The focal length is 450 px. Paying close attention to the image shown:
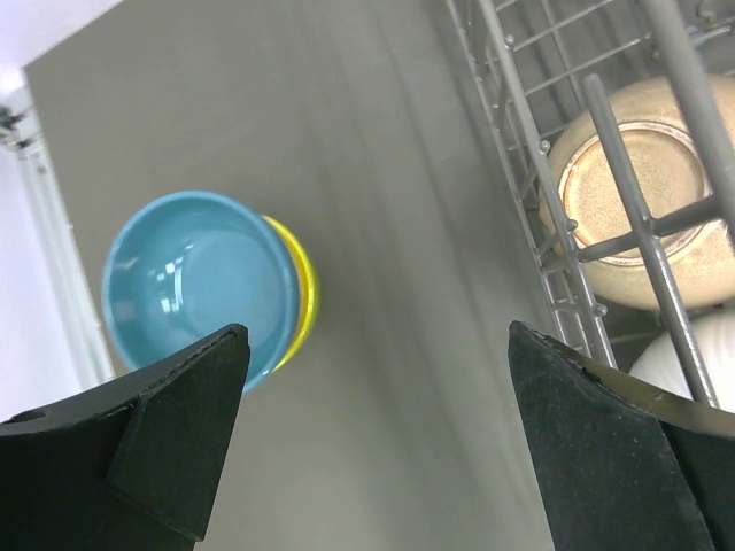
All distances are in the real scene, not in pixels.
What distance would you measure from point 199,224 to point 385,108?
0.16 meters

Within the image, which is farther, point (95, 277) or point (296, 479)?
point (95, 277)

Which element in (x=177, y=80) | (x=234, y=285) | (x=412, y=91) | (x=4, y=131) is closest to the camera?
(x=234, y=285)

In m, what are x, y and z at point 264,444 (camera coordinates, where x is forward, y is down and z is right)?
(0.341, 0.128, -0.083)

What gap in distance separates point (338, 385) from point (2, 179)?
40.9 centimetres

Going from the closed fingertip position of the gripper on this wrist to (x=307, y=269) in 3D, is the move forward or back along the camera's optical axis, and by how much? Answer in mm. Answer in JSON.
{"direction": "forward", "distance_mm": 127}

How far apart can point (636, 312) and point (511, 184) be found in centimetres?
11.4

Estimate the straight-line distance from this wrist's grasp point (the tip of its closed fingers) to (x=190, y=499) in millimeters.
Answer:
71

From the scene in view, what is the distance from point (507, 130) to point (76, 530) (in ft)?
1.01

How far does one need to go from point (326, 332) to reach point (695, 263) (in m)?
0.23

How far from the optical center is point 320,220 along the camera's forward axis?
339mm

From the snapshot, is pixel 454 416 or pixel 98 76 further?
pixel 98 76

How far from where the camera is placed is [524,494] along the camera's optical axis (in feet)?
0.96

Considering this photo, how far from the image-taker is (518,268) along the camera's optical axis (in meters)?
0.30

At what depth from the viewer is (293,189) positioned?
13.63 inches

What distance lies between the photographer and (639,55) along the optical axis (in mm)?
286

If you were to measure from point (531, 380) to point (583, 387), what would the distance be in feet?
0.11

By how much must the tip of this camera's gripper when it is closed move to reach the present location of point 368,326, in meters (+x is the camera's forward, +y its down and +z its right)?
(0.176, 0.017, -0.005)

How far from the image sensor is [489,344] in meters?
0.30

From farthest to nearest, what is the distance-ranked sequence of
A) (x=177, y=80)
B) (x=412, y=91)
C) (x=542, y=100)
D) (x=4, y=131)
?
(x=4, y=131) > (x=177, y=80) > (x=412, y=91) > (x=542, y=100)

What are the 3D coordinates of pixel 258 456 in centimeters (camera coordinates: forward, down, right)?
(34.1, 13.8, -8.8)

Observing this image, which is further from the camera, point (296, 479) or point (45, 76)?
point (45, 76)

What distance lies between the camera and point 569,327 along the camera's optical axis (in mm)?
290

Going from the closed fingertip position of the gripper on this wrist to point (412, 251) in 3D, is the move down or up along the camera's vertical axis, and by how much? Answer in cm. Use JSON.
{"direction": "up", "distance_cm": 3.6}

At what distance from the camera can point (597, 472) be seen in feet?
0.29

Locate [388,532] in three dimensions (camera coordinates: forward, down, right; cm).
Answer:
(31.3, 18.0, 1.1)

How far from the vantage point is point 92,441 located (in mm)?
70
